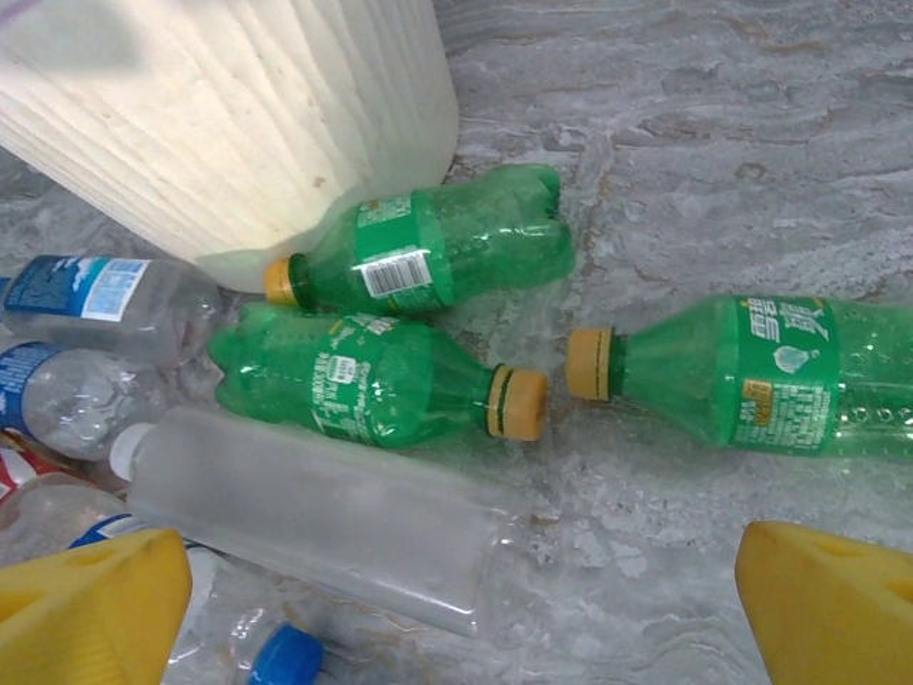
Q1. Which side edge of the image does the white cap located at (x=129, y=441) fail to be nearer to than the frosted bottle located at (x=401, y=534), left or right?
A1. Right

Q2. Cutting the photo along a vertical line between the white cap located at (x=129, y=441) and the frosted bottle located at (x=401, y=534), which half, left or right, would the frosted bottle located at (x=401, y=534) end up in?
A2. Right

